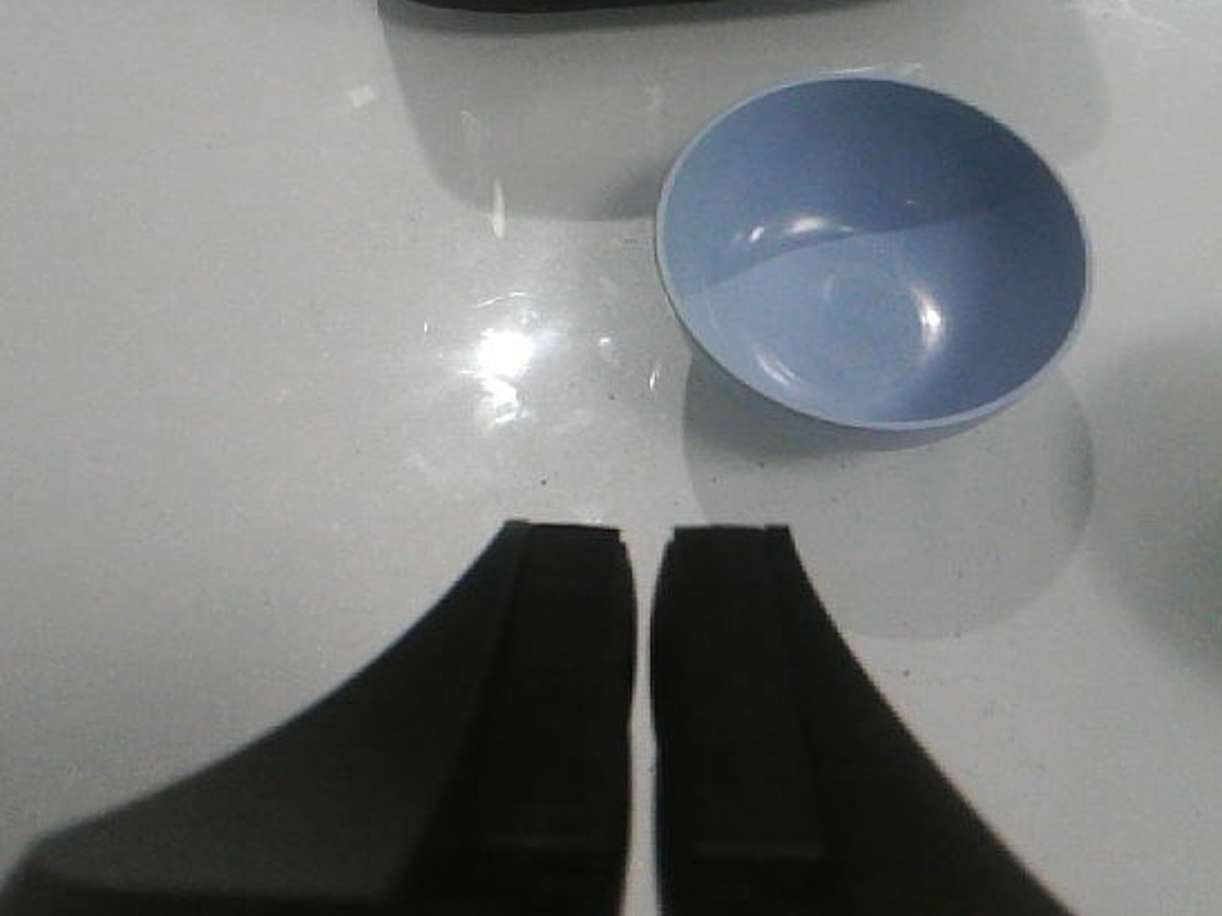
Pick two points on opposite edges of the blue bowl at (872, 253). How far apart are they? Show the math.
Physical size ~ 13.1 cm
Edge pixels: (665, 192), (1080, 316)
Size in pixels = sqrt((1080 - 665)**2 + (316 - 192)**2) = 433 px
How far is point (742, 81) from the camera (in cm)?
45.4
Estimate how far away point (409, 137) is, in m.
0.434
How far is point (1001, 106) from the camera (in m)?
0.448
